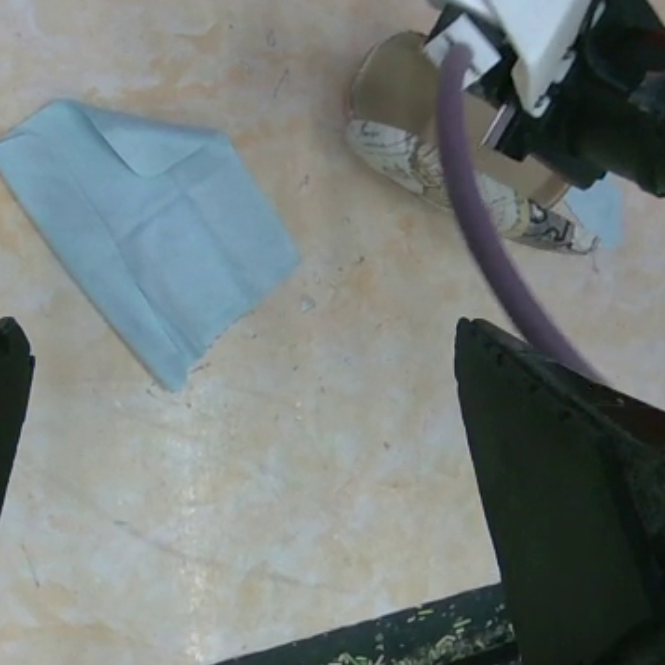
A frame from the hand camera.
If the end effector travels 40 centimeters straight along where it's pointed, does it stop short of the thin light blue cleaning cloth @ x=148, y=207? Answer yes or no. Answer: No.
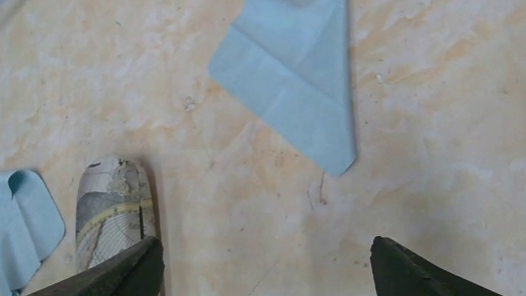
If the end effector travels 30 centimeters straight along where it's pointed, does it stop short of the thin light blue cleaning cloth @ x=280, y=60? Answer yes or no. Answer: No.
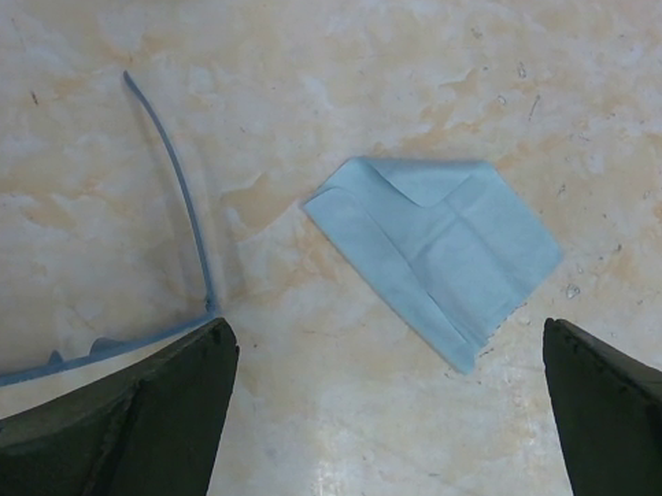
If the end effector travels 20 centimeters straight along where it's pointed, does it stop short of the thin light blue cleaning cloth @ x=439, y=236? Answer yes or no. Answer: No.
